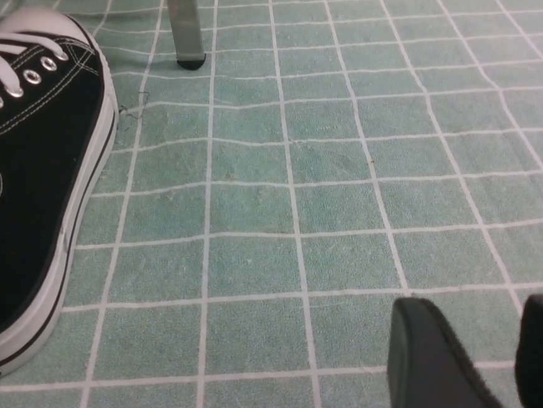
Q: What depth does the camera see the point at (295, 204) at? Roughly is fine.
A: 32 centimetres
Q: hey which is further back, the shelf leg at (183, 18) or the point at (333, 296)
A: The shelf leg at (183, 18)
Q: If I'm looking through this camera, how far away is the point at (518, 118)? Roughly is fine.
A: 37 centimetres
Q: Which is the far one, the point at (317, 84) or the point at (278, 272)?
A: The point at (317, 84)
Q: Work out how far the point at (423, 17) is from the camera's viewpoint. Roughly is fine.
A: 48 centimetres
